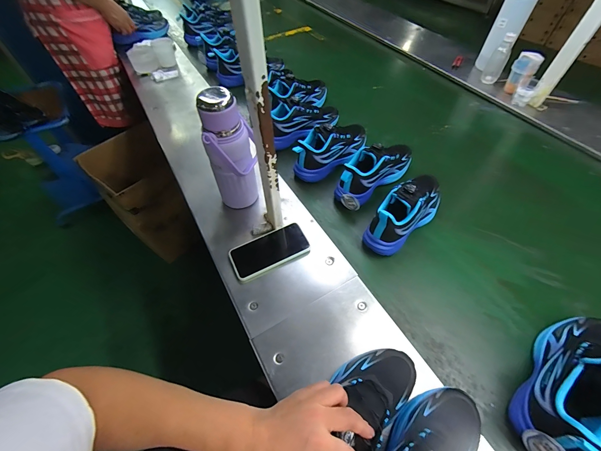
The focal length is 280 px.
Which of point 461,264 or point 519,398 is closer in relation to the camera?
point 519,398

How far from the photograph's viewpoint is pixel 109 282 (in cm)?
131.8

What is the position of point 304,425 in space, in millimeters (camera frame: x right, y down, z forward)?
(5, 210, 292)

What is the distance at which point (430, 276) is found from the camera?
574mm

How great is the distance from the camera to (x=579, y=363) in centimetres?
37.8

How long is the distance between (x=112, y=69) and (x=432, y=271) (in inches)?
57.08

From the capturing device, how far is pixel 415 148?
81.6cm

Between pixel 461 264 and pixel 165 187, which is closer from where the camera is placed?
pixel 461 264

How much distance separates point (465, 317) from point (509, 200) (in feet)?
1.35

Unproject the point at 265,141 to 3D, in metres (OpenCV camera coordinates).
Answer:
(-0.053, -0.128, 0.424)

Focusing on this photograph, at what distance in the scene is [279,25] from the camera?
1558mm

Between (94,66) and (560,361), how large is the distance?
5.339ft

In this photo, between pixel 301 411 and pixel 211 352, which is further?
pixel 211 352

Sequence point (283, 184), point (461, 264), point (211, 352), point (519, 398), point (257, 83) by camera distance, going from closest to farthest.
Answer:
point (257, 83) → point (519, 398) → point (461, 264) → point (283, 184) → point (211, 352)

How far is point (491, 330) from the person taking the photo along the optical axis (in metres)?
0.51

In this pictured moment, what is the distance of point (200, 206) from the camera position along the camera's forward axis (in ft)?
2.17

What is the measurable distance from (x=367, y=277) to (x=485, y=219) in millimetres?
362

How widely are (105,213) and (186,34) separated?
1.02 m

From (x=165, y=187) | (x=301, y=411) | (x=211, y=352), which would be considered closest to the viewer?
(x=301, y=411)

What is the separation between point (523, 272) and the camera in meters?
0.56

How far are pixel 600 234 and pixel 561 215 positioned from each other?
0.262 ft

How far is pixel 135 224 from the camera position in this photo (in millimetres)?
1128

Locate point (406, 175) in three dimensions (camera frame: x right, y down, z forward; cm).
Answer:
(28.6, -13.5, 74.7)
